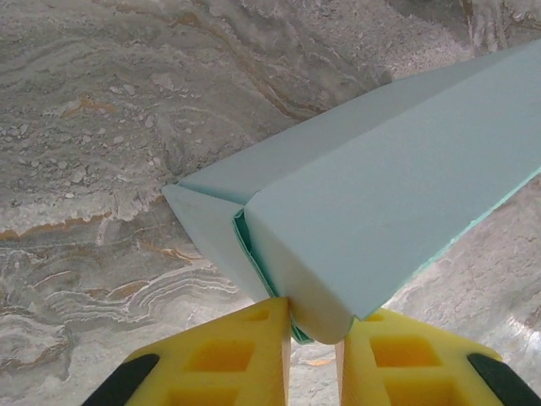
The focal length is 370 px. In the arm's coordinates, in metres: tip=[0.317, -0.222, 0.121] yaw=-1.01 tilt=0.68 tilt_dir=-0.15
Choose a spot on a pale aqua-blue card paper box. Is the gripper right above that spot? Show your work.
Pale aqua-blue card paper box: pixel (325, 215)
Going straight down, the gripper lands at: (311, 319)
Gap right in the picture ≈ 0.000 m
Gap up in the picture ≈ 0.026 m
Picture right, in the arm's axes = (cos(yaw), sin(yaw)) = (cos(-1.01), sin(-1.01)) = (0.532, -0.847)
Picture up, in the arm's axes = (-sin(yaw), cos(yaw)) = (0.847, 0.532)
Move = gap right · picture right + gap up · picture up = 0.000 · (0.532, -0.847) + 0.026 · (0.847, 0.532) = (0.022, 0.014) m
Goal = tip + move = (0.317, -0.222) + (0.022, 0.014) = (0.339, -0.208) m
Distance to move = √(0.022² + 0.014²) = 0.026 m
Lined up (within 0.02 m)? 0.026 ≥ 0.02, so no
